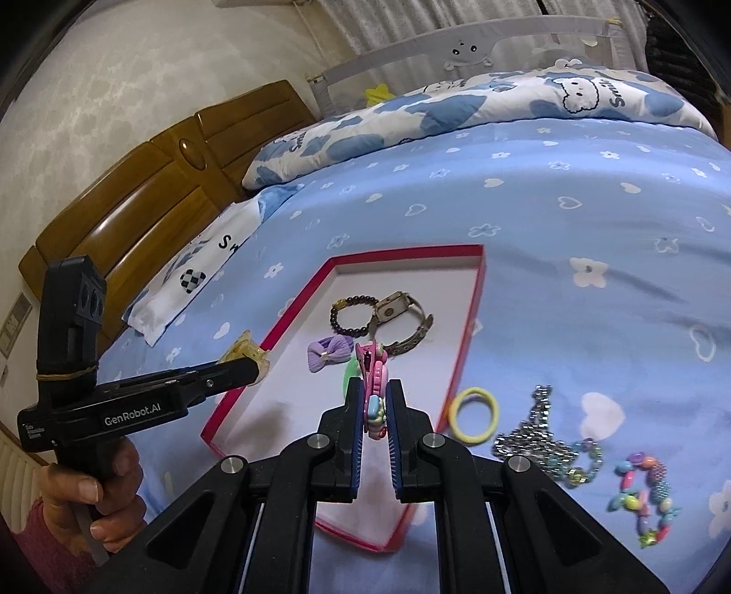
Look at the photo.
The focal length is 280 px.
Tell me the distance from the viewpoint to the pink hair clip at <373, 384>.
around 122 mm

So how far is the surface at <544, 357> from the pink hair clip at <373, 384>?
around 147 mm

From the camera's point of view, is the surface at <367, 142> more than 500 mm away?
yes

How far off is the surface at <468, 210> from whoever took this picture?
around 369 mm

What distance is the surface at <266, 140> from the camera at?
around 1174 mm

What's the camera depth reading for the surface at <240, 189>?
around 1092 mm

